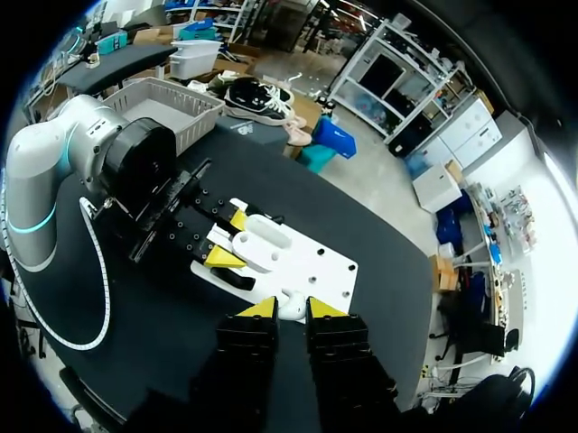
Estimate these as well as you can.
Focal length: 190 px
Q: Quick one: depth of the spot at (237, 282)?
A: The depth is 0.27 m.
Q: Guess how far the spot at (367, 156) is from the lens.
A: I'd say 2.20 m.
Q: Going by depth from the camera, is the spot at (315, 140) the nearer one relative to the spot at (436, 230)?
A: Yep
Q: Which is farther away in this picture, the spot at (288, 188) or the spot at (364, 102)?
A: The spot at (364, 102), it's more distant.
